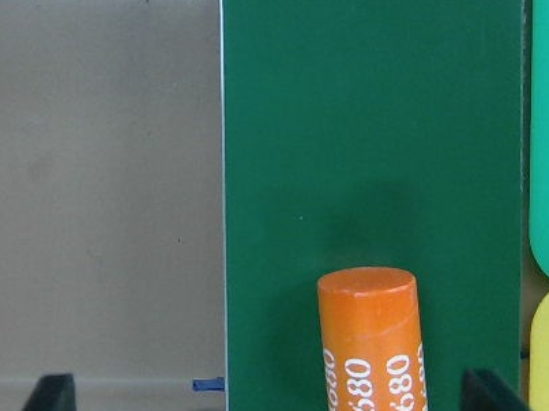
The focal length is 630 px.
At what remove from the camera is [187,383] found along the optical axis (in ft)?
1.314

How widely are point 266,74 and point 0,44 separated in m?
0.176

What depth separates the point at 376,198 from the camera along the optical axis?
32.0 centimetres

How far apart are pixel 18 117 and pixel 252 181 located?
162 millimetres

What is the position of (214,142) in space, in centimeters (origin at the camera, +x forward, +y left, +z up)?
(38.1, 3.7, 3.9)

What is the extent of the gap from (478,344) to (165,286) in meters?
0.181

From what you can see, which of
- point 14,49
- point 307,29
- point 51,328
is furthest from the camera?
point 51,328

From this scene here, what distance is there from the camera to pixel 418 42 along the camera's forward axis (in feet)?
1.022

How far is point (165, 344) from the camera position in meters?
0.396

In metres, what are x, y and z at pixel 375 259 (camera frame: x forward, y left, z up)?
(0.324, -0.050, -0.027)

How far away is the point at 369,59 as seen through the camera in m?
0.311

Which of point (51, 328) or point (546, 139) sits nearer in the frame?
point (546, 139)

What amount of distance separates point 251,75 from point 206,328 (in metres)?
0.170

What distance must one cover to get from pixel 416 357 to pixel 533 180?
0.137 metres

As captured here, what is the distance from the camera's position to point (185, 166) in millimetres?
382

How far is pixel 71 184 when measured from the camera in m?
0.379

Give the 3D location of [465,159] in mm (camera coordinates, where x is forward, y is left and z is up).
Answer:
(321, -95, 23)

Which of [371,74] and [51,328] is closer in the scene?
[371,74]

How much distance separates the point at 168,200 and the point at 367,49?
0.153m

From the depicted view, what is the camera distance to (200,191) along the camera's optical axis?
1.263ft

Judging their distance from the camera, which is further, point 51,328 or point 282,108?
point 51,328

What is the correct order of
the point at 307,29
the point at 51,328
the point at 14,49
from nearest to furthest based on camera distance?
the point at 307,29, the point at 14,49, the point at 51,328

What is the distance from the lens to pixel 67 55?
369mm
